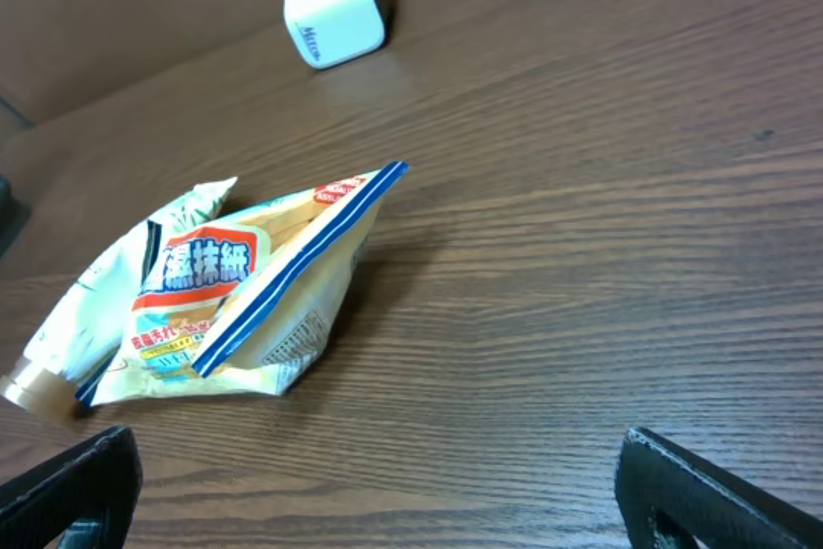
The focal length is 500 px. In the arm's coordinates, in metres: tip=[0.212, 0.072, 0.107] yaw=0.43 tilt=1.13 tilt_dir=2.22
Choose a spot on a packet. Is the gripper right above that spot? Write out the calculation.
Packet: at (235, 305)
Where the gripper would land: (512, 547)
Gap right in the image ≈ -0.094 m
Gap up in the image ≈ 0.093 m
Image right, in the arm's axes = (cos(yaw), sin(yaw)) = (cos(0.43), sin(0.43)) = (0.909, 0.417)
Image up, in the arm's axes = (-sin(yaw), cos(yaw)) = (-0.417, 0.909)
Move = gap right * image right + gap up * image up = -0.094 * (0.909, 0.417) + 0.093 * (-0.417, 0.909) = (-0.124, 0.045) m
New position = tip + move = (0.212, 0.072) + (-0.124, 0.045) = (0.088, 0.117) m
Distance to move = sqrt((-0.124)^2 + 0.045^2) = 0.132 m
Lined up (within 0.02 m)? 0.132 >= 0.02, so no
